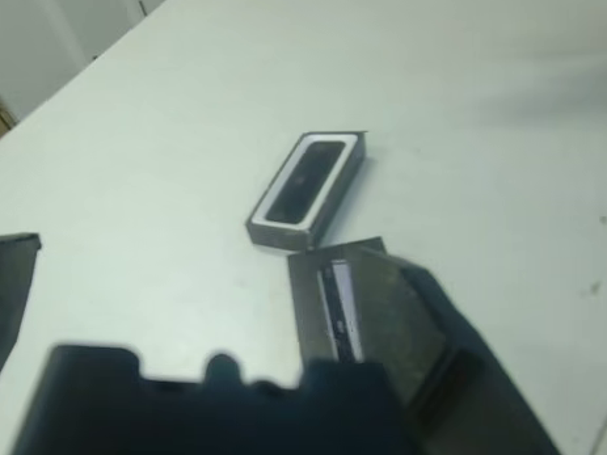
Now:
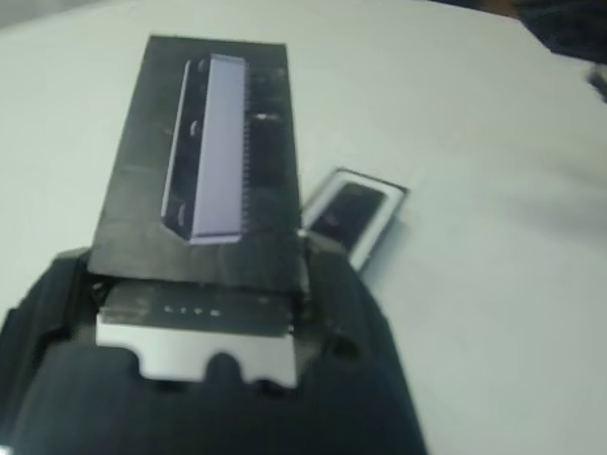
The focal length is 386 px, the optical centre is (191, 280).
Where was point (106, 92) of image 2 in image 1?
[124, 130]
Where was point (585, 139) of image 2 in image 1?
[562, 13]
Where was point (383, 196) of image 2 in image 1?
[343, 144]
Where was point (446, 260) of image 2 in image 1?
[408, 180]
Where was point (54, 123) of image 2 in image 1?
[92, 170]
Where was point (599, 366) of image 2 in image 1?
[548, 231]
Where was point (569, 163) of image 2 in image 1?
[543, 45]
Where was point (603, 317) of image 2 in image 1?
[558, 187]
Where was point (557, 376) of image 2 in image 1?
[503, 250]
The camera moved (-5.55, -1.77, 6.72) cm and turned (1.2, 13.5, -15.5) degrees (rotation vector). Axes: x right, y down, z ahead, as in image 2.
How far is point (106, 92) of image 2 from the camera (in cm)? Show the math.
Same point in image 1: (124, 130)
Lens distortion: small
With the camera's turn undone = (124, 130) rotated by (-1.2, -13.5, 15.5) degrees = (72, 105)
Shift in x = 72 - 106 = -34 px
Pixels from centre = 72 - 191 = -119 px
Depth = (focal length * move right - pixels from centre * move ahead) / shift = (386 * (-5.55) - (-119) * 6.72) / (-34) = (-2142.3 - (-799.68)) / (-34) = -1342.62 / (-34) = 39.5 cm
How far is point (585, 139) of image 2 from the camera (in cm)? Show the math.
Same point in image 1: (562, 13)
Lens distortion: too large to triangulate
Depth by eye ~ 32.6 cm
